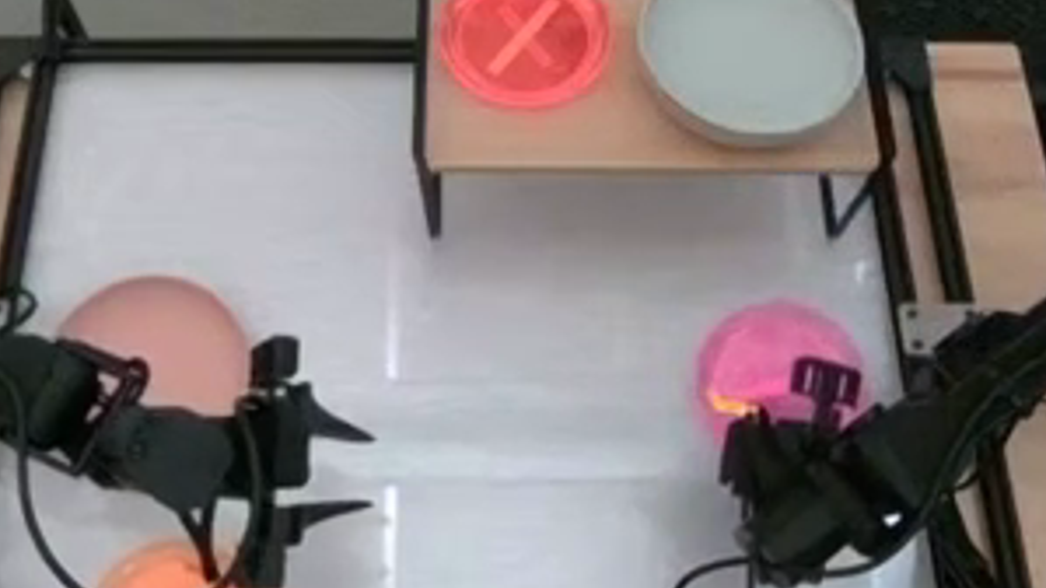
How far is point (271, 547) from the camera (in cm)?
77.8
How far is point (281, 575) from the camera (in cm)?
77.7
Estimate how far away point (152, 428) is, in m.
0.69
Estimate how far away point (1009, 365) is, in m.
0.71
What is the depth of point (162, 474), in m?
0.69
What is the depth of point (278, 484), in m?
0.74
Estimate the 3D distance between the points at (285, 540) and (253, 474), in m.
0.07
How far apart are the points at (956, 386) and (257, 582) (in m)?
0.49
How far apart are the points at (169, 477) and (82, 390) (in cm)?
10.0
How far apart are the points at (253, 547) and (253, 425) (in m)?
0.09
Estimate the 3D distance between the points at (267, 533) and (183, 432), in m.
0.14
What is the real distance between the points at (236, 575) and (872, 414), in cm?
45.9
